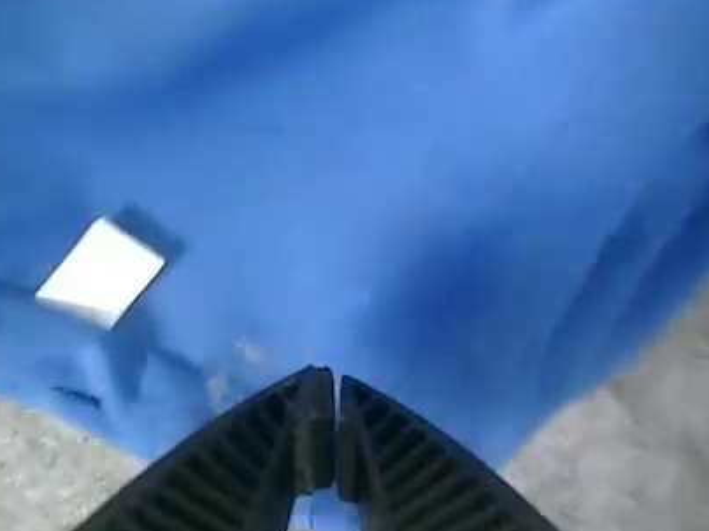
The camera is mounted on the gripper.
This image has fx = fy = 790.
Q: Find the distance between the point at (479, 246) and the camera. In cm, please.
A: 16 cm
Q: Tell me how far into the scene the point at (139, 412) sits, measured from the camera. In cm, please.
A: 18 cm
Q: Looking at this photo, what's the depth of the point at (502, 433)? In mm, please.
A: 174 mm
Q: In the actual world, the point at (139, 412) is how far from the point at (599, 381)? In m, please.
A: 0.10 m
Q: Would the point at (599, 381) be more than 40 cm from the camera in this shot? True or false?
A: False
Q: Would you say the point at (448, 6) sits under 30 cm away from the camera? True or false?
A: True
